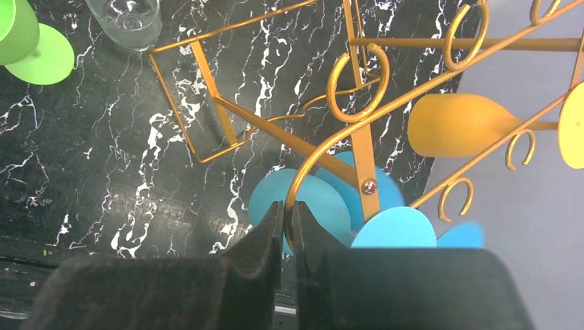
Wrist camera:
I'm trying to tell which is farther from the camera, the spot at (489, 195) or the spot at (13, 140). Tell me briefly.
the spot at (489, 195)

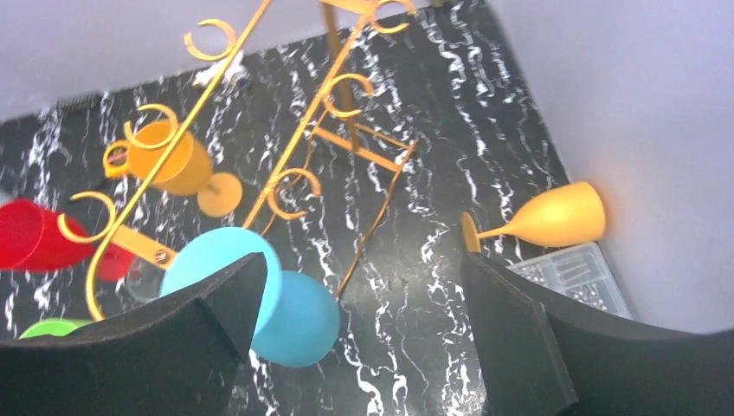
I'm trying to tell which is farther from the camera, the spot at (142, 280) or the spot at (290, 239). Tell me briefly.
the spot at (290, 239)

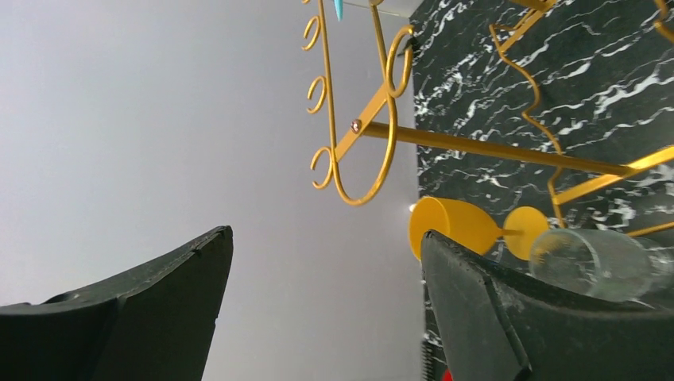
I'm trying to tell which is farther from the camera, the spot at (498, 259) or the spot at (214, 124). Tell me briefly.
the spot at (214, 124)

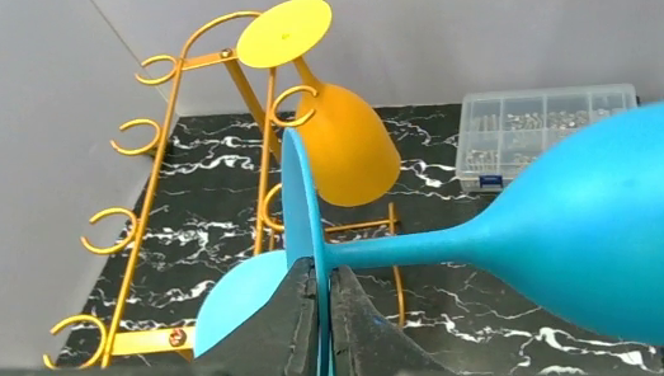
I'm trying to tell which is farther from the camera, the spot at (512, 200) or the spot at (206, 290). Tell me briefly.
the spot at (206, 290)

